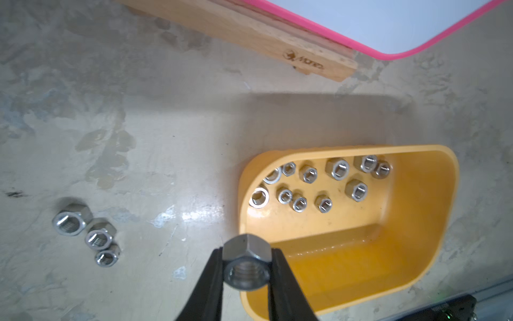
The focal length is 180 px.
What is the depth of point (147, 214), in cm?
18.6
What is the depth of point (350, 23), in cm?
12.6
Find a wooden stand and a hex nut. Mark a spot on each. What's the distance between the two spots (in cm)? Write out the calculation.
Wooden stand: at (236, 22), depth ≈ 11.5 cm
Hex nut: at (357, 190), depth ≈ 24.0 cm
Difference across the image ≈ 19.7 cm
Depth difference = 24.0 − 11.5 = 12.5 cm
Total distance = √(difference across the image² + depth difference²) = √(19.7² + 12.5²) = 23.3 cm
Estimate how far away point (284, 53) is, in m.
0.134
